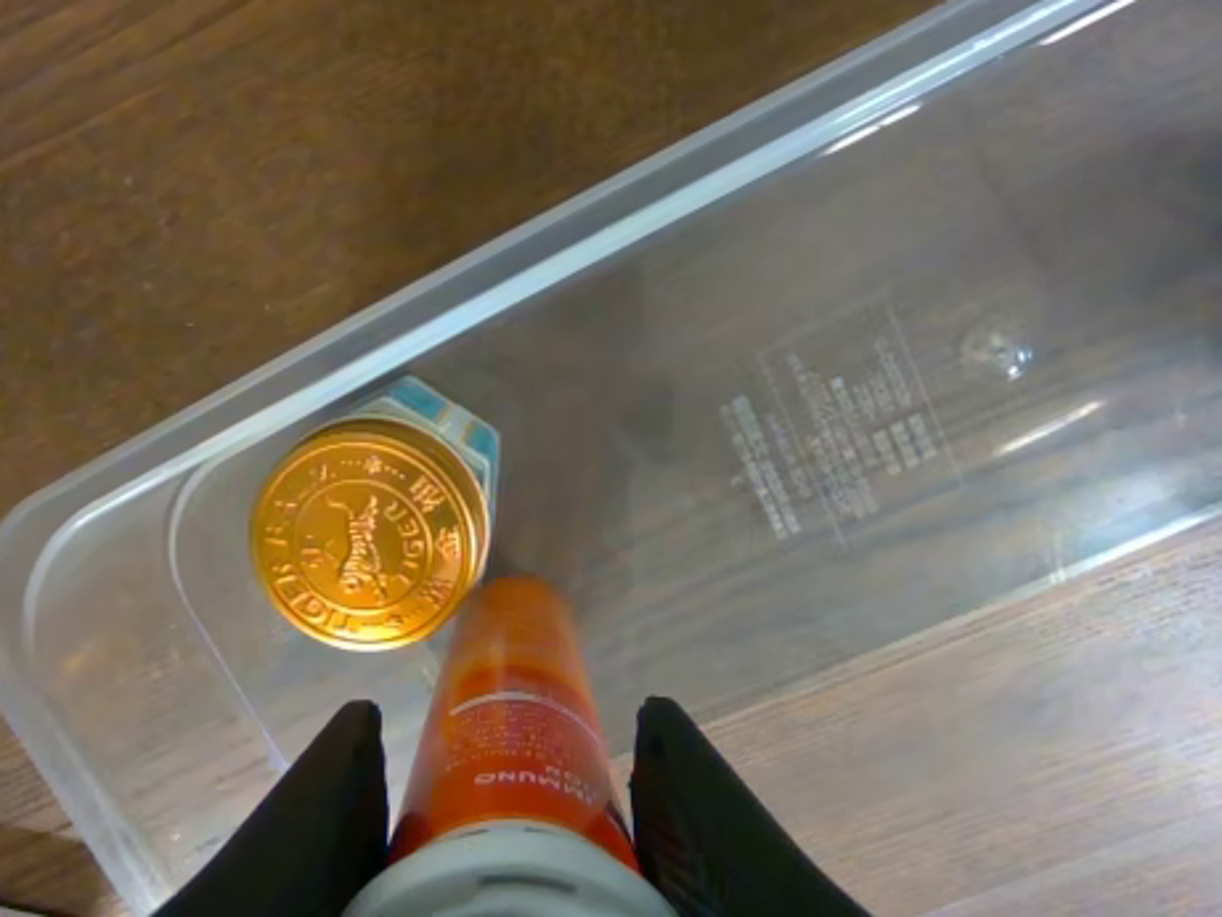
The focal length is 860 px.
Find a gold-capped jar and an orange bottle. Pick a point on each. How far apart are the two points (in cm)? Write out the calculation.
Gold-capped jar: at (367, 534), depth ≈ 14.5 cm
Orange bottle: at (512, 658), depth ≈ 12.3 cm
Gap across the image ≈ 2.9 cm
Depth gap = 14.5 - 12.3 = 2.2 cm
Straight-line distance = √(gap across the image² + depth gap²) = √(2.9² + 2.2²) = 3.6 cm
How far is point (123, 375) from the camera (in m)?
0.20
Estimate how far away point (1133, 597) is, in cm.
19.7
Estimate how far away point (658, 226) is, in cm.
18.3
